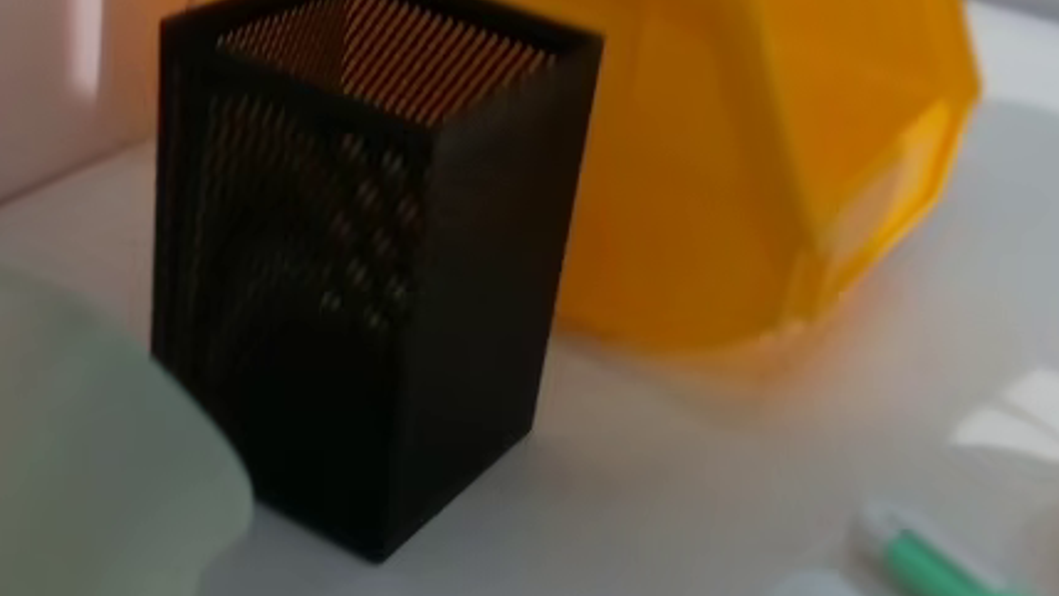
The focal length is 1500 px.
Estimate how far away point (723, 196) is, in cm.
38.5
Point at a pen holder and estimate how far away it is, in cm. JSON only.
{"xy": [372, 255], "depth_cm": 31.0}
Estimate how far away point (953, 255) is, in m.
0.500
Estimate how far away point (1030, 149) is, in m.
0.585
